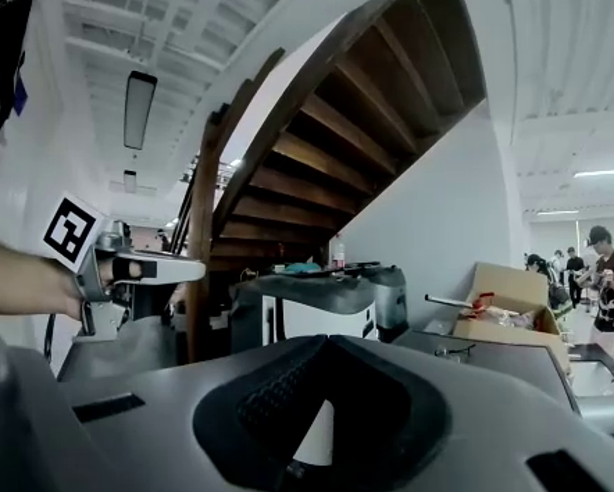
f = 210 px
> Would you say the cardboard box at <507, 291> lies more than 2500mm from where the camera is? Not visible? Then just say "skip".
no
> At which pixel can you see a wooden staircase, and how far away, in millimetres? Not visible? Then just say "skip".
<347, 106>, 1110mm
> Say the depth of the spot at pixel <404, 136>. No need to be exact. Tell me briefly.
1376mm or so.
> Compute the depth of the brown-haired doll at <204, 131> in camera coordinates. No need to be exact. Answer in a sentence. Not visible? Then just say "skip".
skip
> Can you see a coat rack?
no
